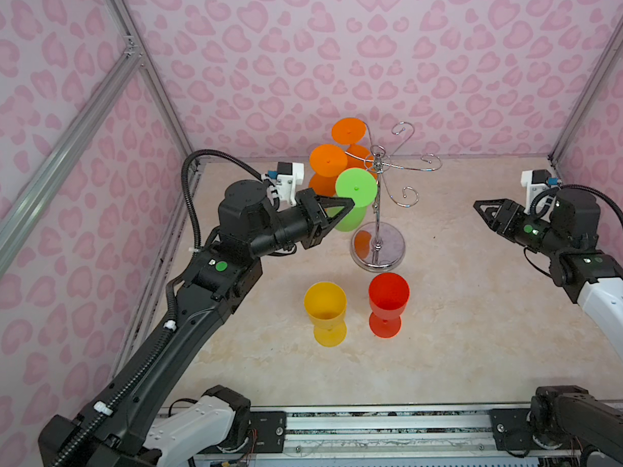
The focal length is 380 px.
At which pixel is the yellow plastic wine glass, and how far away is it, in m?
(324, 301), 0.804 m
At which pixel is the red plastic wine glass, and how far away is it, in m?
(388, 294), 0.764 m
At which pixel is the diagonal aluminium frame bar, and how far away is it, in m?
(56, 169), 0.672 m
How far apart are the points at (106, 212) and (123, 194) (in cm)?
7.7
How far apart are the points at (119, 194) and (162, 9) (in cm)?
44.8
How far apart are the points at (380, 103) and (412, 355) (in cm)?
67.8
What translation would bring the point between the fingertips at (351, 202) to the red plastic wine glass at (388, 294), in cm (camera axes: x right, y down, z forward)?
7.4, 18.7, 9.4
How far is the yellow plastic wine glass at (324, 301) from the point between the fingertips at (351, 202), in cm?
25.9
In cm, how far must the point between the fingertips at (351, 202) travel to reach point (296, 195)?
11.0
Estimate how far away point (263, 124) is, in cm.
115.7
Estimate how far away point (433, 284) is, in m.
0.953
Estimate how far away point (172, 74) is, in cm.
102.2
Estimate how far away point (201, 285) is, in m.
0.499
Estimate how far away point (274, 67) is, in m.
1.021
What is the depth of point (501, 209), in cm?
72.7
